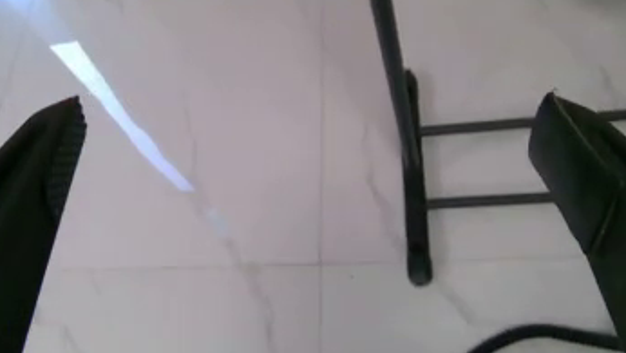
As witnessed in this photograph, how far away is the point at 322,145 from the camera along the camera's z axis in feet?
3.770

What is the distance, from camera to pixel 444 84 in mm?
1150

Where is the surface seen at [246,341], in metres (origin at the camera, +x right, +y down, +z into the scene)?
(-0.115, 0.280, 1.026)

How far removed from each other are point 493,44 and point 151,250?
0.773m

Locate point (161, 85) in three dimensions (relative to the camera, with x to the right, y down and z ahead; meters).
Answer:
(-0.337, -0.202, 1.280)

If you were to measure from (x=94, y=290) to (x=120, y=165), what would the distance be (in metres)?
0.263

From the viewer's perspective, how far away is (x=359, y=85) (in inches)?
46.70

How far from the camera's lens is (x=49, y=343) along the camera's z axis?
108.4 centimetres

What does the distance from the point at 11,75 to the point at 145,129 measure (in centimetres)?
43.5

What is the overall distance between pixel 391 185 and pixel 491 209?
0.567 ft

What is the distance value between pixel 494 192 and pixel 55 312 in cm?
83.7

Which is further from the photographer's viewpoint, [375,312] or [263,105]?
[263,105]

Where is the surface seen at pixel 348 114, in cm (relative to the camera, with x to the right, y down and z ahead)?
(6.7, -12.3, 116.6)

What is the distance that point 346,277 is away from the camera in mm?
1040

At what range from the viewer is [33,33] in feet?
4.678

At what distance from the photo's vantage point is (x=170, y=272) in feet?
3.612

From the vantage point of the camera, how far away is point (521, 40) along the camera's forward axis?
1.151 metres

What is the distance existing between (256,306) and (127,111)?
0.533 m

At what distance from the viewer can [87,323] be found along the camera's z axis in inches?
42.86

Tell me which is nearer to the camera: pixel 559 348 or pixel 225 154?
pixel 559 348
